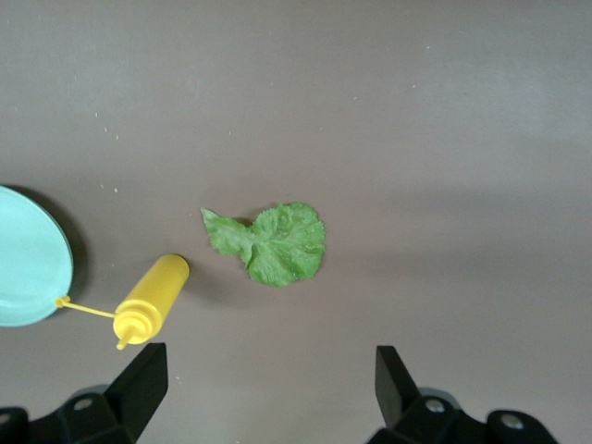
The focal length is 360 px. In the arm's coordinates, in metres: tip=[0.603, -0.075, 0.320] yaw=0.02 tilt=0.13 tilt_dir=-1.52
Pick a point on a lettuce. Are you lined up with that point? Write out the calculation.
Lettuce: at (274, 243)
Where the gripper would land: (286, 212)
Gap right in the picture: about -0.017 m
Gap up in the picture: about -0.042 m
Picture right, in the arm's axes = (cos(yaw), sin(yaw)) = (cos(0.02), sin(0.02)) = (1.000, 0.020)
Picture up, in the arm's axes = (-sin(yaw), cos(yaw)) = (-0.020, 1.000)
Move = gap right * picture right + gap up * picture up = -0.017 * (1.000, 0.020) + (-0.042) * (-0.020, 1.000) = (-0.016, -0.042) m
Target = tip + move = (0.603, -0.075) + (-0.016, -0.042) = (0.587, -0.117) m
Distance to move = sqrt((-0.016)^2 + (-0.042)^2) = 0.045 m
Lined up (within 0.02 m)? 0.045 >= 0.02, so no
